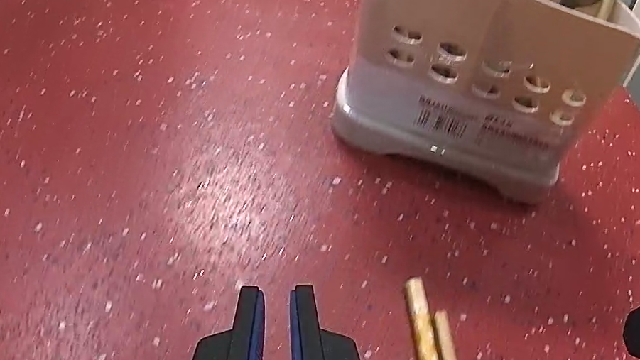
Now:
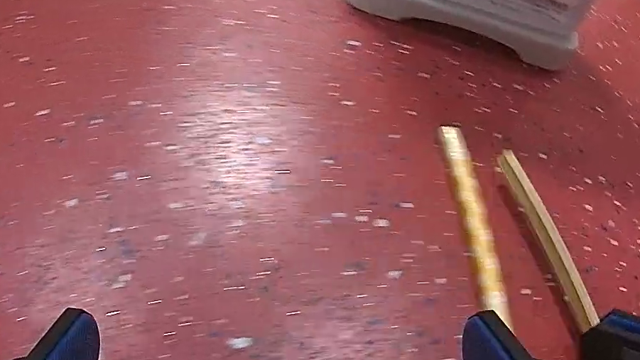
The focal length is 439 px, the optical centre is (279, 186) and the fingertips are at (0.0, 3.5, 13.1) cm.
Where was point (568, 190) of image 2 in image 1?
[527, 333]
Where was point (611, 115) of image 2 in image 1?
[585, 247]
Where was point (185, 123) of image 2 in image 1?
[167, 260]
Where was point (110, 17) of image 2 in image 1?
[105, 129]
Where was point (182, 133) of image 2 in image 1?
[163, 269]
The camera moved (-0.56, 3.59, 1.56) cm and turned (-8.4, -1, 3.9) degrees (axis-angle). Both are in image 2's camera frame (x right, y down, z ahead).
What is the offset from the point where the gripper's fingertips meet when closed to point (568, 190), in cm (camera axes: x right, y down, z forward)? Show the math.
Match in image 1: (527, 333)
Lens distortion: too large to triangulate
Depth ~ 18.0 cm
Right of the camera ~ 14.1 cm
Down from the camera ~ 0.2 cm
Offset = (right, down, depth) - fingertips = (14.1, 0.2, 18.0) - (0.0, 3.5, 13.1) = (14.1, -3.3, 4.9) cm
Between the fingers? no
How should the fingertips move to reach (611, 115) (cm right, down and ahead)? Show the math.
Match in image 1: (585, 247)
Lens distortion: too large to triangulate
Depth ~ 21.2 cm
Right of the camera ~ 20.7 cm
Down from the camera ~ -4.4 cm
Offset = (right, down, depth) - fingertips = (20.7, -4.4, 21.2) - (0.0, 3.5, 13.1) = (20.7, -7.9, 8.1) cm
Between the fingers? no
